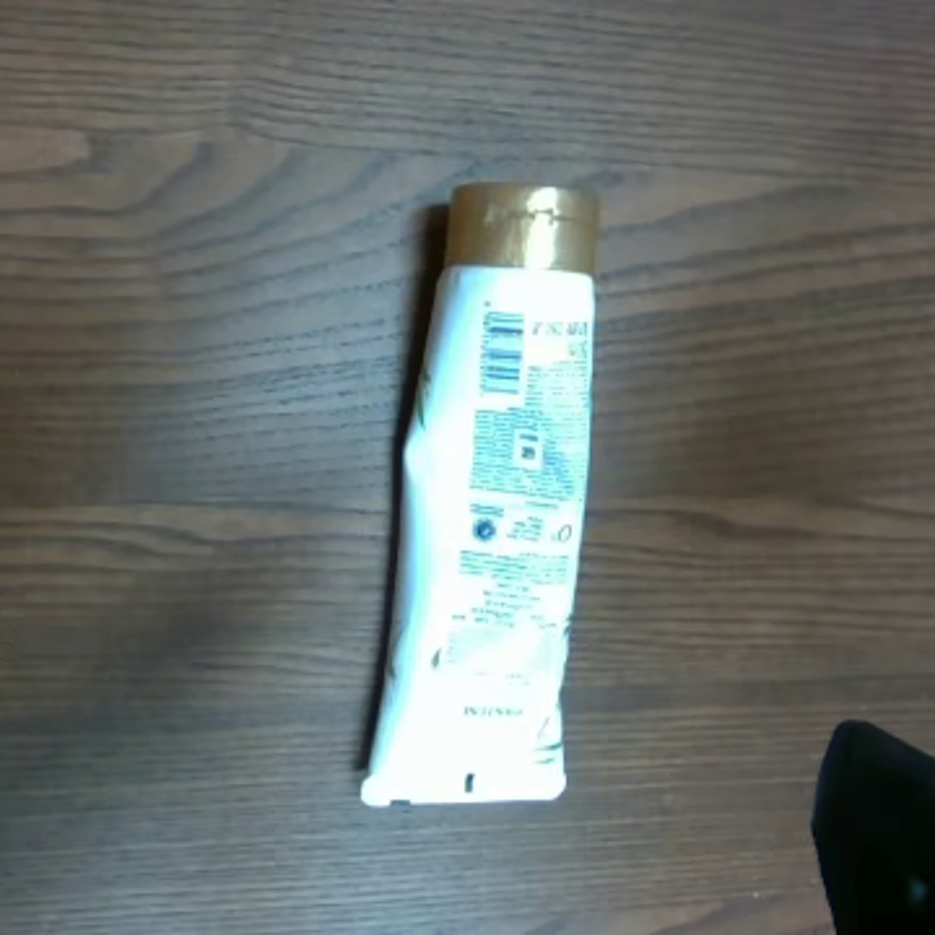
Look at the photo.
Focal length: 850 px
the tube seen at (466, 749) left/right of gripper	Right.
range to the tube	11 inches.
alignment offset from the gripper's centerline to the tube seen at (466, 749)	1 inch right and 5 inches down.
